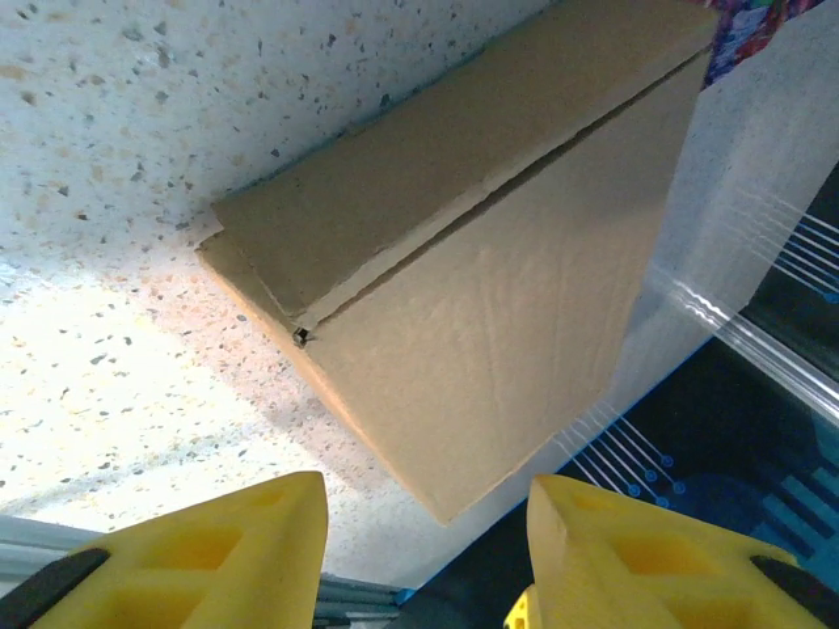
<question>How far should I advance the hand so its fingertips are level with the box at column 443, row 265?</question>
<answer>73 millimeters.</answer>
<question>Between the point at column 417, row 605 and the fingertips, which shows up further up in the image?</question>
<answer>The fingertips.</answer>
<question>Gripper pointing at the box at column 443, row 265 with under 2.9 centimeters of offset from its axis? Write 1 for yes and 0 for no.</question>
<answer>1</answer>
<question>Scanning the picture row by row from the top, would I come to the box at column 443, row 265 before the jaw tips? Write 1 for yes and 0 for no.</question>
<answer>1.</answer>
